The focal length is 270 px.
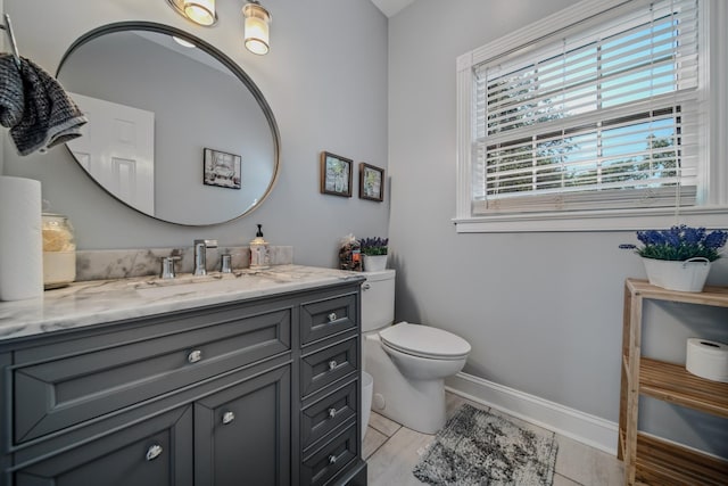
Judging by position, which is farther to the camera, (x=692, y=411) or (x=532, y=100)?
(x=532, y=100)

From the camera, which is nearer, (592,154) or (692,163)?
(692,163)

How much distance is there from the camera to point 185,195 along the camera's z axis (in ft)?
3.76

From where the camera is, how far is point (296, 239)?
1.57 meters

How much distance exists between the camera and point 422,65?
202cm

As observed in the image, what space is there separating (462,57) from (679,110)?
1.15 m

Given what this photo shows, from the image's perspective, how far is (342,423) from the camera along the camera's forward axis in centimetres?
105

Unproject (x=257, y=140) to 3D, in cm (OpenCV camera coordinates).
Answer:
(-53, -51, 137)

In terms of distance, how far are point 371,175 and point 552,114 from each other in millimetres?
1144

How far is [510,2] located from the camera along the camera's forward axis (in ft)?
5.39

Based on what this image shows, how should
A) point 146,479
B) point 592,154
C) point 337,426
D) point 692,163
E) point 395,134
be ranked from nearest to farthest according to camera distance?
point 146,479 < point 337,426 < point 692,163 < point 592,154 < point 395,134

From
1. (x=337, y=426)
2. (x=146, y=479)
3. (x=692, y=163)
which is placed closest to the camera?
(x=146, y=479)

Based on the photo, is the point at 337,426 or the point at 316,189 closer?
the point at 337,426

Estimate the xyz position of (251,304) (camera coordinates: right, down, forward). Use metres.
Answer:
(-0.32, 0.17, 0.78)

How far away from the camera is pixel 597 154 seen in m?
1.43

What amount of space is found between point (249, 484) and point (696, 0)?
2.53 metres

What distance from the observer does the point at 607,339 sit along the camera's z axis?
4.47 feet

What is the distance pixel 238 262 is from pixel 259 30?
1.07m

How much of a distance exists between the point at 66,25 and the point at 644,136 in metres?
2.36

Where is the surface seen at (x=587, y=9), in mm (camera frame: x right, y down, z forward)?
(1141, -1190, 1398)

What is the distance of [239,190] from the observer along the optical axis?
130cm

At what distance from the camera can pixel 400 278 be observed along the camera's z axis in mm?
2146

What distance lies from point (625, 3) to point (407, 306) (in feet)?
6.70
